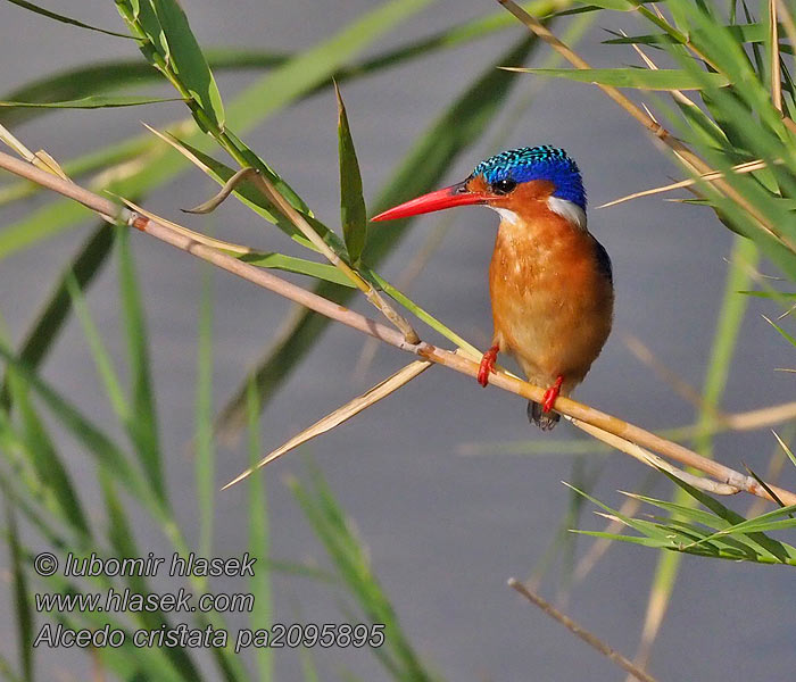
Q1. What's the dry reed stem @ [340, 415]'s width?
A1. ~0.5 cm

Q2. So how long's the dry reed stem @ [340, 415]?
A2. ~7.7 cm

